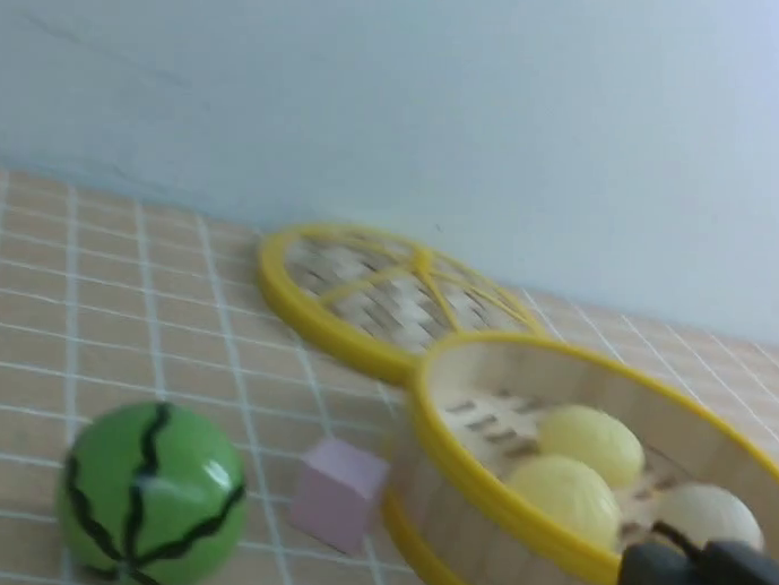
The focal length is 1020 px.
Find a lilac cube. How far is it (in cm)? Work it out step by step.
Location: (340, 482)
Endpoints: (318, 539), (355, 447)
Span in the image = sqrt((355 - 318)**2 + (539 - 447)**2) = 99 px
Physical span ~ 4.8 cm
Distance from the camera = focal length * physical span / span in the image = 1020 * 4.8 / 99 = 49.5 cm
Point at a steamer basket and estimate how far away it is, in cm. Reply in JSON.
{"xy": [501, 561], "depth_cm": 45.8}
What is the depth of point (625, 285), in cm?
89.8
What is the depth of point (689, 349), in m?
0.886
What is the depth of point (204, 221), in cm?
80.1
